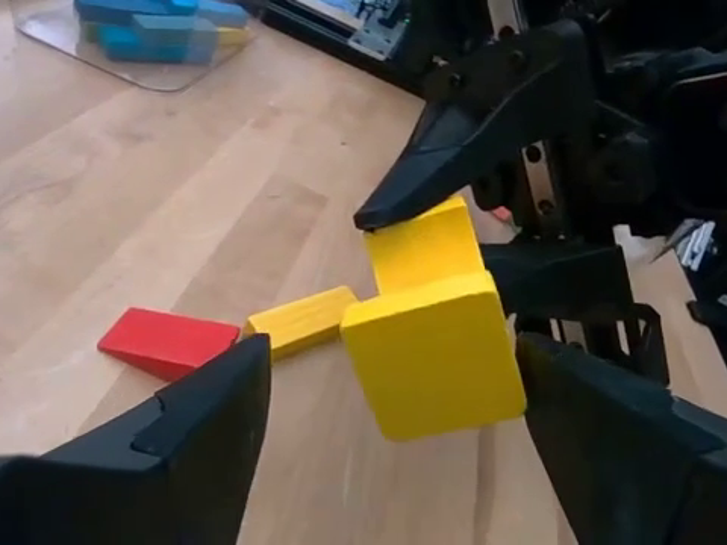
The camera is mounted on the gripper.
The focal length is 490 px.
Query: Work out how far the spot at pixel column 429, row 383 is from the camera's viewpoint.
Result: 3.8in
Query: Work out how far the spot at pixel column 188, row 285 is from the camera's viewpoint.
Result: 11.0in
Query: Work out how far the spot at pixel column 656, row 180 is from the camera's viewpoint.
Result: 6.5in
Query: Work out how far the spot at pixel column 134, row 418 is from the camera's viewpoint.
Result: 2.6in
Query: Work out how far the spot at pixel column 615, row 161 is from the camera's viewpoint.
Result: 6.6in
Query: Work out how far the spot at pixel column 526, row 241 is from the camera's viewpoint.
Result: 7.6in
